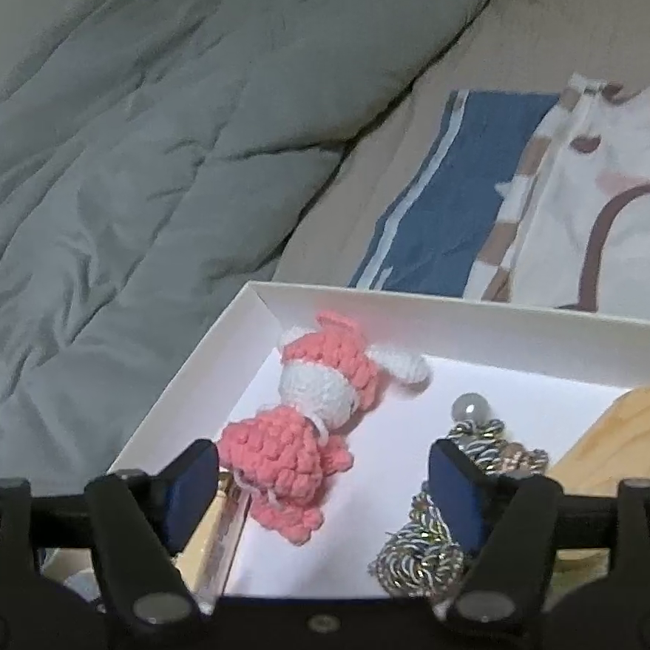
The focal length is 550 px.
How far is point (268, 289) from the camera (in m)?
0.358
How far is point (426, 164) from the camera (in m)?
0.451
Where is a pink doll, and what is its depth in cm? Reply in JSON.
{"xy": [281, 452], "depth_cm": 25.2}
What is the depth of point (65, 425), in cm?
33.2
